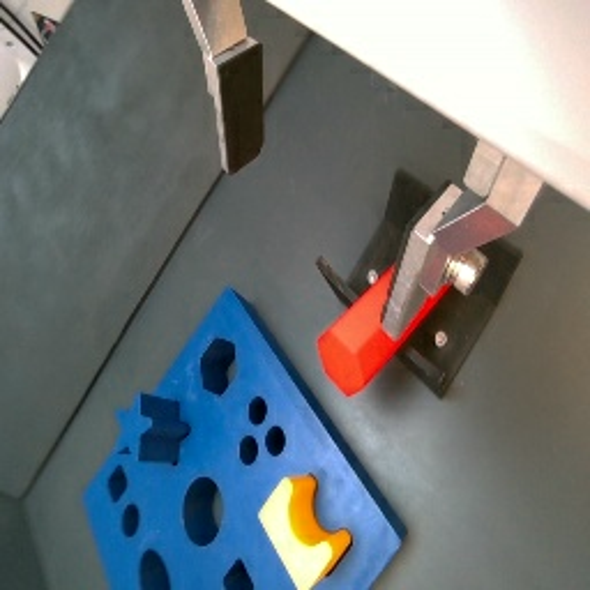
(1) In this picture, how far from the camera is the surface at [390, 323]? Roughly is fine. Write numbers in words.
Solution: thirteen centimetres
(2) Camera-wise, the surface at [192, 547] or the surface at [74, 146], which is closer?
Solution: the surface at [192, 547]
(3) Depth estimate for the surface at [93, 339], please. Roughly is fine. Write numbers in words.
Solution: forty-six centimetres
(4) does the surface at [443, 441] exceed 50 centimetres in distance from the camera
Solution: no
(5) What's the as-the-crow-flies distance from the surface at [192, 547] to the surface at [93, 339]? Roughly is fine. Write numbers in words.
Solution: twenty-five centimetres
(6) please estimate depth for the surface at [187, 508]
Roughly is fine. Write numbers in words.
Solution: thirty-three centimetres
